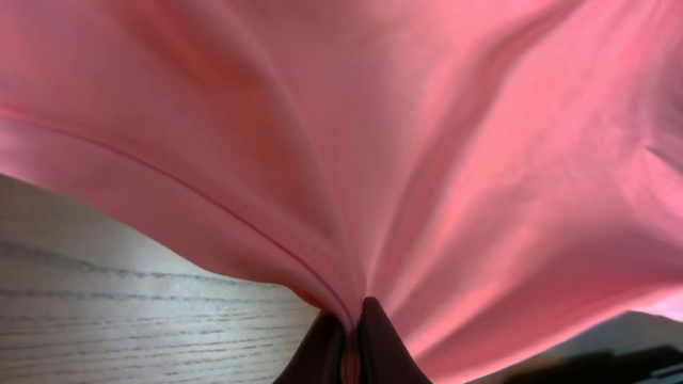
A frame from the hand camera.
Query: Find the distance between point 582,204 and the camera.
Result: About 27.3 cm.
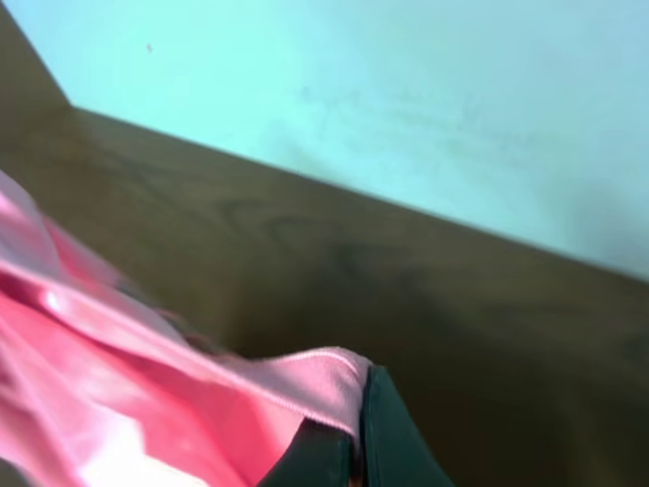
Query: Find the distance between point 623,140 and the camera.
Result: About 36.6 cm.
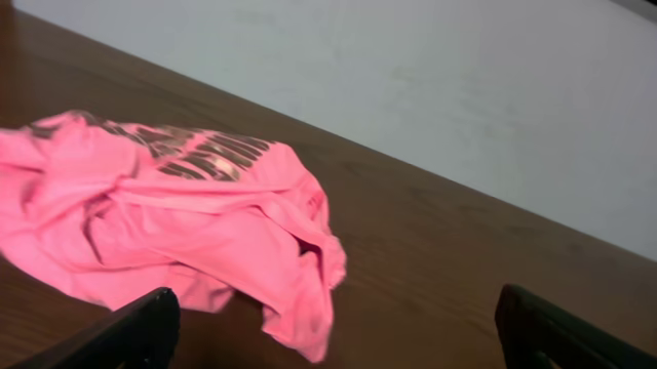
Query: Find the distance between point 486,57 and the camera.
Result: About 53.7 cm.
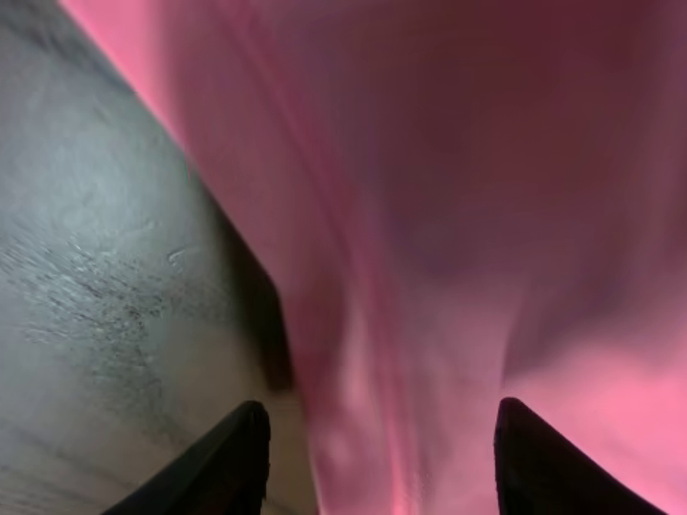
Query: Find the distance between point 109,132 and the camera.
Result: About 6.9 cm.
